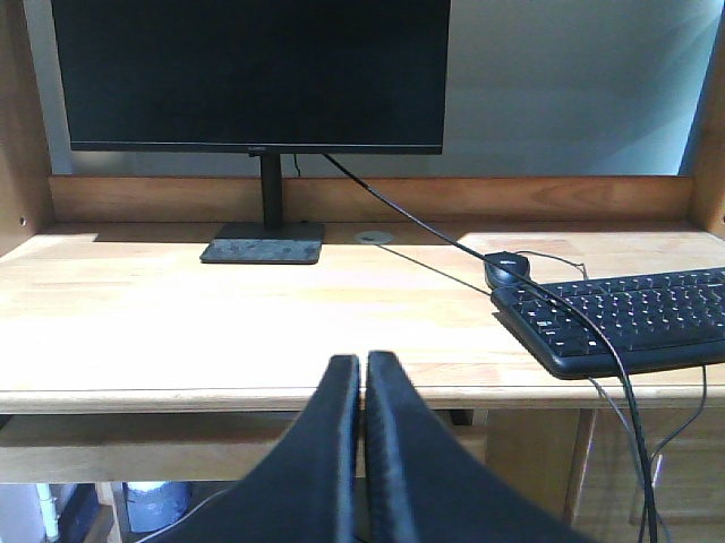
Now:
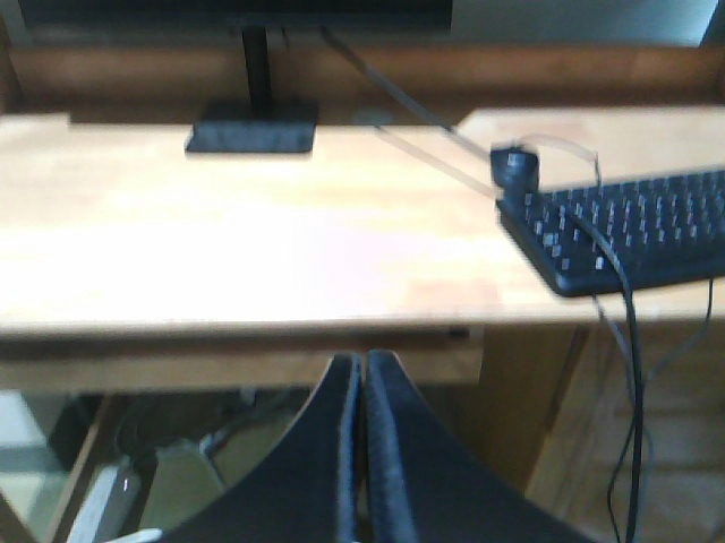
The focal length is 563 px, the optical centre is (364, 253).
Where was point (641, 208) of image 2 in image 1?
[628, 303]
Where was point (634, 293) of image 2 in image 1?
[630, 374]
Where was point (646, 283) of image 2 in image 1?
[640, 365]
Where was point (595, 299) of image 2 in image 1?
[592, 380]
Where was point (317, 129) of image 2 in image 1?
[324, 246]
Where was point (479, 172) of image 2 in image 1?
[474, 278]
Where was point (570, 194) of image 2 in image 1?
[560, 289]
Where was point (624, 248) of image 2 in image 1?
[615, 334]
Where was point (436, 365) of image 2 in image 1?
hidden
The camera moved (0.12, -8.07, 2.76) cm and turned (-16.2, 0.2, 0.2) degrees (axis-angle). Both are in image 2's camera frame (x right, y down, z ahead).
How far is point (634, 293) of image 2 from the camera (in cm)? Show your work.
Same point in image 1: (630, 374)
Lens distortion: small
Corrected for the turn = (630, 374) rotated by (16.2, -0.2, -0.2) degrees = (623, 212)
Parallax in y = 212 - 293 = -81 px
Pixels from centre = 212 - 253 = -41 px
Depth = (focal length · move down - pixels from centre · move ahead) / parallax = (563 · (-8.07) - (-41) · 2.76) / (-81) = (-4543.41 - (-113.16)) / (-81) = -4430.25 / (-81) = 54.7 cm
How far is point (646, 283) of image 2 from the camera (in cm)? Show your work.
Same point in image 1: (640, 365)
Lens distortion: small
Corrected for the turn = (640, 365) rotated by (16.2, -0.2, -0.2) degrees = (633, 203)
Parallax in y = 203 - 283 = -80 px
Pixels from centre = 203 - 253 = -50 px
Depth = (focal length · move down - pixels from centre · move ahead) / parallax = (563 · (-8.07) - (-50) · 2.76) / (-80) = (-4543.41 - (-138)) / (-80) = -4405.41 / (-80) = 55.1 cm
